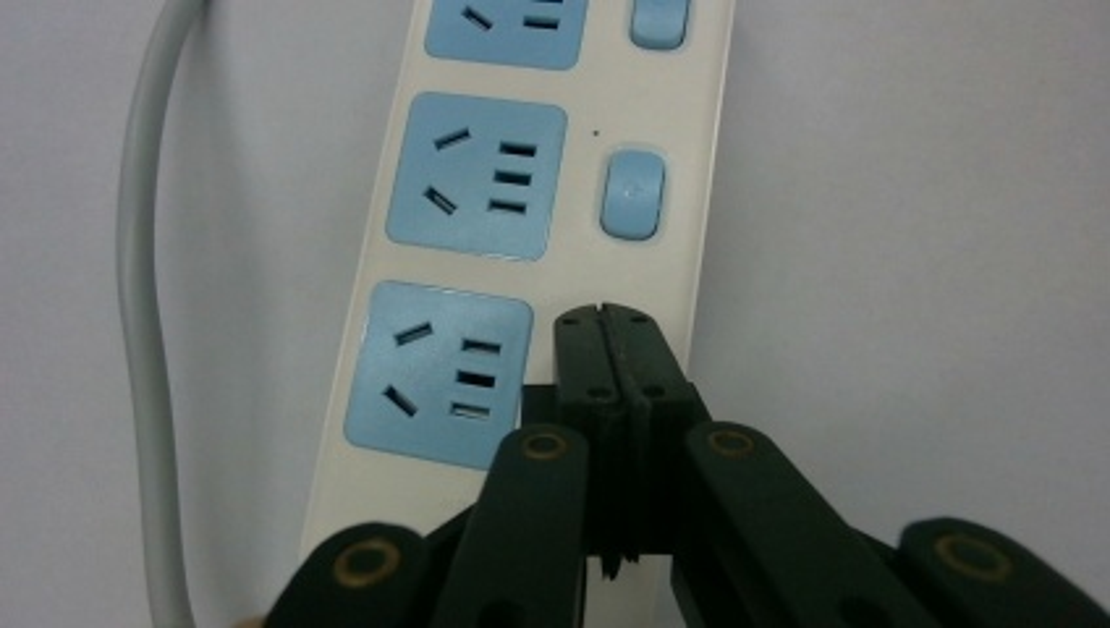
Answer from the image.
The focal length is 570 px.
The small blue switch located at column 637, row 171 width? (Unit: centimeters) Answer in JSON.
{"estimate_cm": 1.1}
